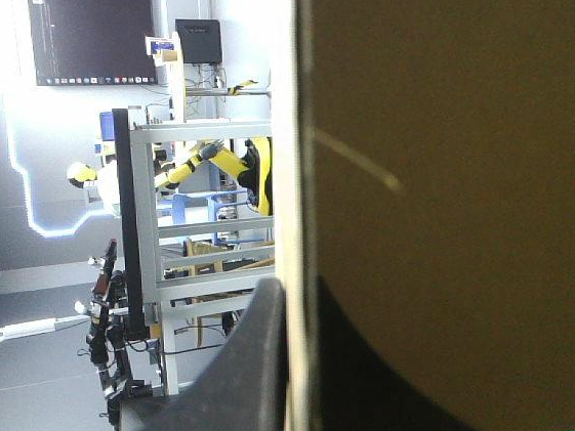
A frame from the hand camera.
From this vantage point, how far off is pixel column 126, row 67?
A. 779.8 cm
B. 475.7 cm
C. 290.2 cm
B

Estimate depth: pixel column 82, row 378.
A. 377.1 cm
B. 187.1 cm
A

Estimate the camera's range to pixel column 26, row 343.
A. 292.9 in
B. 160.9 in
B

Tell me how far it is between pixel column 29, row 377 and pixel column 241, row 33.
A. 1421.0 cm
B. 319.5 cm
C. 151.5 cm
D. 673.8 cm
B

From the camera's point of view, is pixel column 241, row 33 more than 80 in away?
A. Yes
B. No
A

